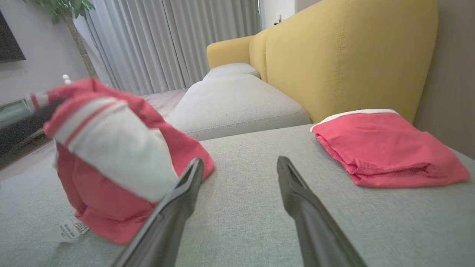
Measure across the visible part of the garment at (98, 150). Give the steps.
Physical size: about 12.6 cm
Edge pixels: (61, 182), (152, 107)
Apparent size = sqrt((152 - 61)^2 + (182 - 107)^2) = 118 px
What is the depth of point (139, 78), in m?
3.437
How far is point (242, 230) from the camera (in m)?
0.204
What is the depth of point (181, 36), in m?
3.173
